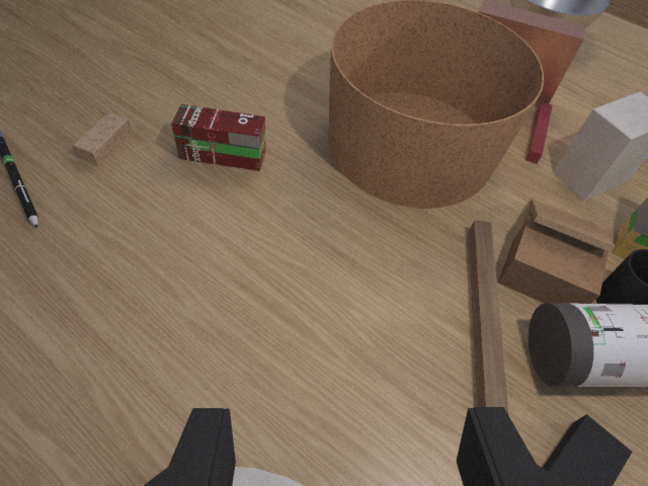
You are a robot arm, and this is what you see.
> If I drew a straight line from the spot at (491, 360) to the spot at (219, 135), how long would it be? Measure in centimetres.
29 centimeters.
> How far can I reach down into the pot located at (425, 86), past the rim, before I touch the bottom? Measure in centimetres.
10 centimeters.
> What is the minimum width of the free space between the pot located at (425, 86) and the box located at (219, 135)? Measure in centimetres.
6 centimeters.
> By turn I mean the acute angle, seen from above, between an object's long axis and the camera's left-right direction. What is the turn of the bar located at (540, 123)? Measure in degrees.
67 degrees.
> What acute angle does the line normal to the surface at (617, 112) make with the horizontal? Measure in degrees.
90 degrees.
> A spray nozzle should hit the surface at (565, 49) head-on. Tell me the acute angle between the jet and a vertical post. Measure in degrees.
90 degrees.
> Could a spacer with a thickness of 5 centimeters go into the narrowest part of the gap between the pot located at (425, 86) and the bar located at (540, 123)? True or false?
False.
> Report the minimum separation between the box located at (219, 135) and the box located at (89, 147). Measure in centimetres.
6 centimeters.
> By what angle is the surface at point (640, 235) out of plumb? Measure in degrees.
0 degrees.
